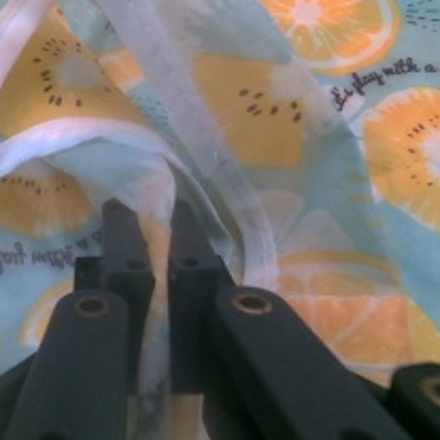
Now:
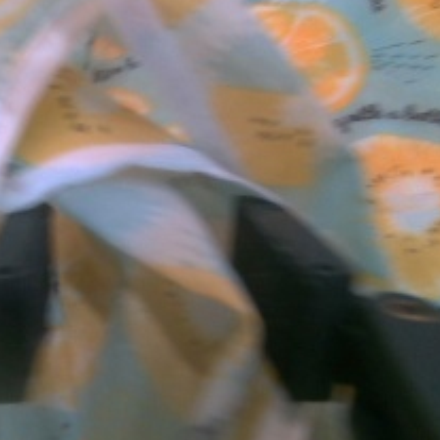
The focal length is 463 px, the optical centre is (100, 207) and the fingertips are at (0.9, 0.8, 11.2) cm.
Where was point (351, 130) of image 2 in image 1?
[386, 84]
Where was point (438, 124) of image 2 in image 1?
out of view
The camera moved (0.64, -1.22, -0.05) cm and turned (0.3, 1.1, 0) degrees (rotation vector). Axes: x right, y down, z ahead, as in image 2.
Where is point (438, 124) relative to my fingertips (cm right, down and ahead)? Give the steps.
In image 1: out of view, so can't triangulate
Depth by eye ≈ 12.8 cm
Right of the camera ≈ 9.5 cm
Down from the camera ≈ -2.3 cm
Offset = (right, down, depth) - fingertips = (9.5, -2.3, 12.8) - (0.9, 0.8, 11.2) = (8.6, -3.1, 1.6) cm
Would closing now pinch that exact spot? no
